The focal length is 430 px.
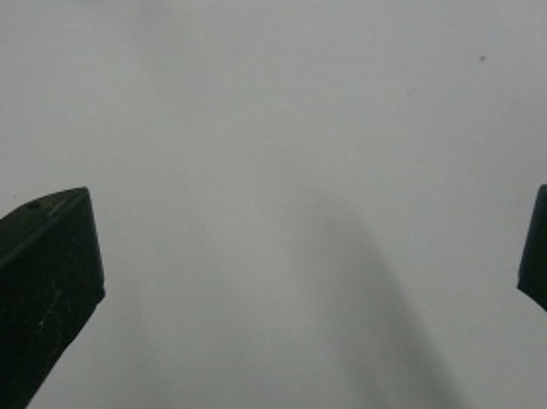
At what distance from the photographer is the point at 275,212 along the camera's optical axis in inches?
6.88

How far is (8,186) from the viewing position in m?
0.194

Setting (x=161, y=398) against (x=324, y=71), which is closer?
(x=161, y=398)

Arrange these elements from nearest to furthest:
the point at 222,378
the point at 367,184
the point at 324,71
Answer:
the point at 222,378 → the point at 367,184 → the point at 324,71

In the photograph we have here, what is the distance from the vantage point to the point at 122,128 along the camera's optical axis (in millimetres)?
199

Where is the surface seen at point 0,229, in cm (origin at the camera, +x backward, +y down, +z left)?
(-7.1, 0.4, 4.5)

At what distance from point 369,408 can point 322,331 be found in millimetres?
30

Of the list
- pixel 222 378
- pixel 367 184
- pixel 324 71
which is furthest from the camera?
pixel 324 71

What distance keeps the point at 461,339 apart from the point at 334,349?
0.148ft

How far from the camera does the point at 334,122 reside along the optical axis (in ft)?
0.616

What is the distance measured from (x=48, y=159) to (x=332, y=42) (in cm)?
14.4

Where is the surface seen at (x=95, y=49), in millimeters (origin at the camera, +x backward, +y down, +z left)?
(-219, -79, 91)

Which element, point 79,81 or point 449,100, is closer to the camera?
point 449,100

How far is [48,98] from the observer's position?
0.211m

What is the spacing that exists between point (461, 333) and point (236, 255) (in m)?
0.088

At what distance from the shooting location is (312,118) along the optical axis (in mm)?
189

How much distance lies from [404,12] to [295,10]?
54 millimetres

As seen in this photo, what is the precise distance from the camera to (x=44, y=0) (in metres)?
0.237

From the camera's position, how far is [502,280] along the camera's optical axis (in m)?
0.155

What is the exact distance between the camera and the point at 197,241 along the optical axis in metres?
0.174

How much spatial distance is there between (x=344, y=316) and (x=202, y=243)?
0.062 meters

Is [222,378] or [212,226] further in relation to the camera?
[212,226]

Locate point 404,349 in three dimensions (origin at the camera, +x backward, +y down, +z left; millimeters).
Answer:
(-150, 52, -47)
